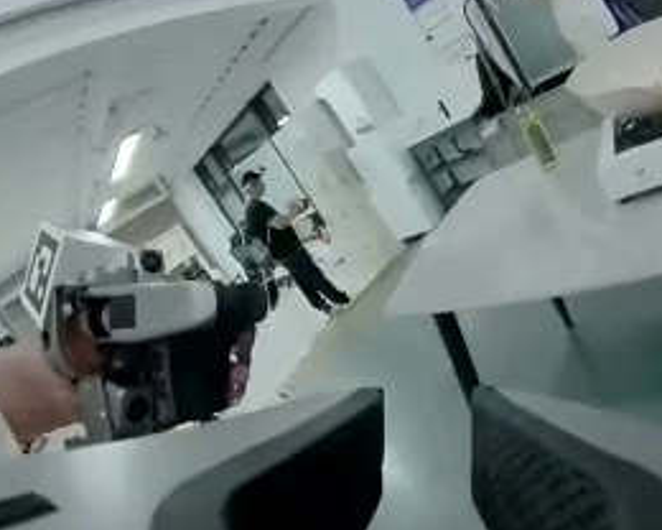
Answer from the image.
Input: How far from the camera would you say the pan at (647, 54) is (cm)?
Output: 44.8 cm
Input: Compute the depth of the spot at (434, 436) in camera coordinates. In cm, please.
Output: 141.1 cm
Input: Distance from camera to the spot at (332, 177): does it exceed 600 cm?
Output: no
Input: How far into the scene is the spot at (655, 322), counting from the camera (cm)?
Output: 102.1 cm
